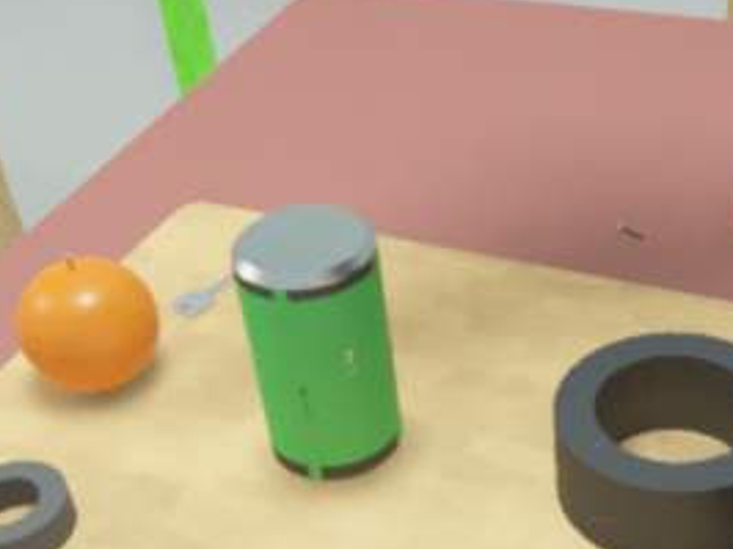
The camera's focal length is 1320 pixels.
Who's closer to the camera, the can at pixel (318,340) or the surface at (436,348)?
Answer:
the can at pixel (318,340)
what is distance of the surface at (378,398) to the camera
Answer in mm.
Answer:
627 mm
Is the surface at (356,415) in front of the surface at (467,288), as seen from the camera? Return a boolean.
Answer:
true
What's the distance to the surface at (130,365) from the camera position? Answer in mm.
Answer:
706 mm
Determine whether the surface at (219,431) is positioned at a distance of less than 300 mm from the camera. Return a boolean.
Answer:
false
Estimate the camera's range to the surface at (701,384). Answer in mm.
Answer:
623 mm
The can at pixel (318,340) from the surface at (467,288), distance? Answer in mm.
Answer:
194 mm
